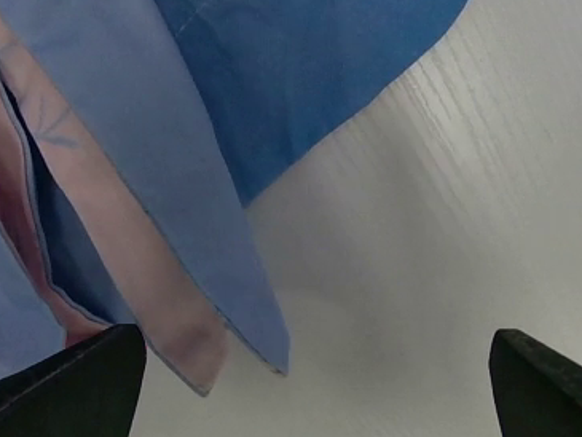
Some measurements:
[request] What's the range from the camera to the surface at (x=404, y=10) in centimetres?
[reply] 16.9 cm
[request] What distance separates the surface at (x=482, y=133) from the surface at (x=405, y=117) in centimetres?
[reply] 2.4 cm
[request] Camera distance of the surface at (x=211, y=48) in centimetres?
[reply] 16.7 cm
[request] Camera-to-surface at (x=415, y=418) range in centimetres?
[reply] 20.8 cm
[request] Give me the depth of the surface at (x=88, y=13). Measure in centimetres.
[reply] 14.1 cm
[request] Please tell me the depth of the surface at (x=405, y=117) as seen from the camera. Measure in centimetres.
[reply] 18.7 cm
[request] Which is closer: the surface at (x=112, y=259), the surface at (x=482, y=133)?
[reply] the surface at (x=112, y=259)
